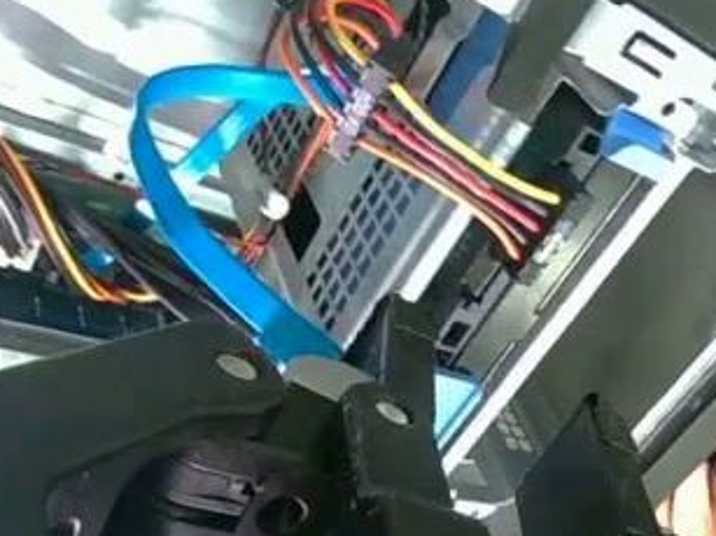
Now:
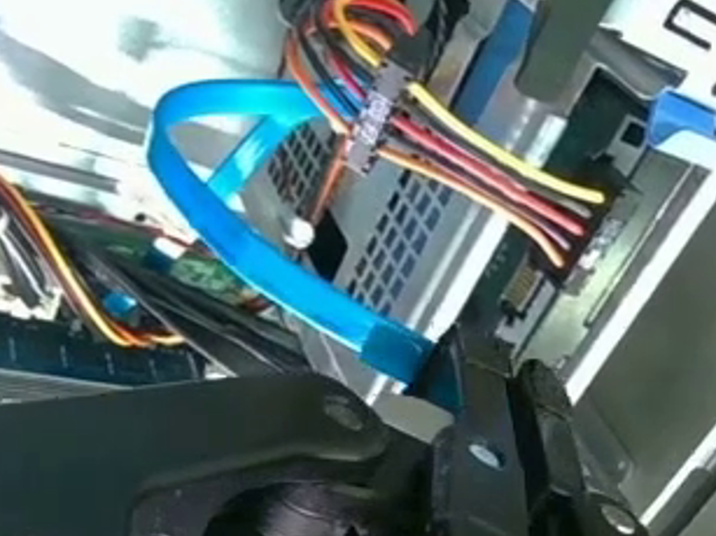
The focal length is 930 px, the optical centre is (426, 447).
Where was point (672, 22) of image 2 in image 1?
[629, 51]
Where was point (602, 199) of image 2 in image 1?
[558, 200]
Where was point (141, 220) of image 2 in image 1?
[120, 179]
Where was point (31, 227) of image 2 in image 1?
[20, 182]
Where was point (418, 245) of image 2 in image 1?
[388, 228]
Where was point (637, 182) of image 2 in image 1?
[590, 188]
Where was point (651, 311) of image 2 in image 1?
[599, 303]
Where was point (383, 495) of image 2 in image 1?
moved
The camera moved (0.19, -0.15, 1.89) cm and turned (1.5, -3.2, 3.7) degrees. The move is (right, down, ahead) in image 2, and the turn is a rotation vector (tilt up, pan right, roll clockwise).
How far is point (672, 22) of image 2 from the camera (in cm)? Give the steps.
Same point in image 1: (629, 51)
Lens distortion: small
Without the rotation = (629, 51) rotated by (-1.5, 3.2, -3.7) degrees = (656, 61)
Parallax in y = 61 - 22 = 39 px
Pixels from centre = 61 - 447 = -386 px
Depth = (focal length · move down - pixels from centre · move ahead) / parallax = (930 · (-0.15) - (-386) · 1.89) / 39 = (-139.5 - (-729.54)) / 39 = 590.04 / 39 = 15.1 cm
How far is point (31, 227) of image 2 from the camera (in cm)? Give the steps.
Same point in image 1: (20, 182)
Lens distortion: small
Without the rotation = (20, 182) rotated by (-1.5, 3.2, -3.7) degrees = (68, 238)
Parallax in x = 68 - 31 = 37 px
Pixels from centre = 68 - 426 = -358 px
Depth = (focal length · move right - pixels from centre · move ahead) / parallax = (930 · 0.19 - (-358) · 1.89) / 37 = (176.7 - (-676.62)) / 37 = 853.32 / 37 = 23.1 cm
